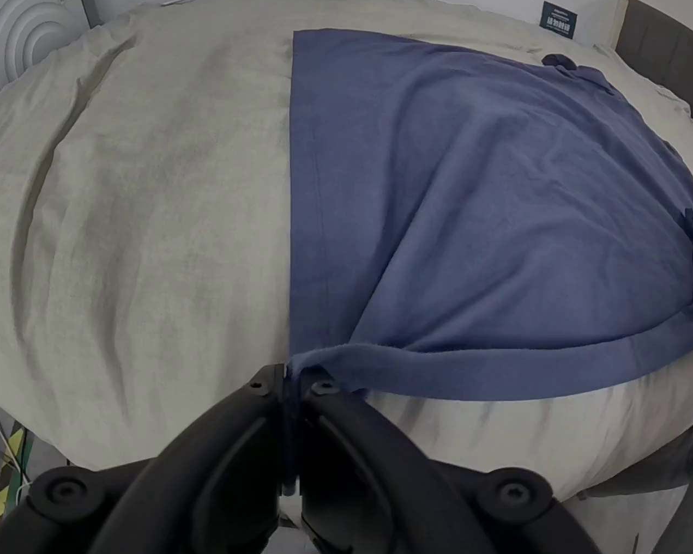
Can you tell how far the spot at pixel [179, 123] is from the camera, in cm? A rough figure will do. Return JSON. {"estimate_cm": 23}
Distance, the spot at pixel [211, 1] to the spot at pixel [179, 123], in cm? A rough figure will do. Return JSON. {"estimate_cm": 78}
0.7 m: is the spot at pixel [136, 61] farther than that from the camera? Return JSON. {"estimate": false}
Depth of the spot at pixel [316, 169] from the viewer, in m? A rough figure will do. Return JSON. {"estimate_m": 0.21}
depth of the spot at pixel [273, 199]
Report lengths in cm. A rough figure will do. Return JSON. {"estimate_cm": 19}
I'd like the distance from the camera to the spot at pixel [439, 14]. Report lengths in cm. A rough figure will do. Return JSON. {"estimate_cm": 52}
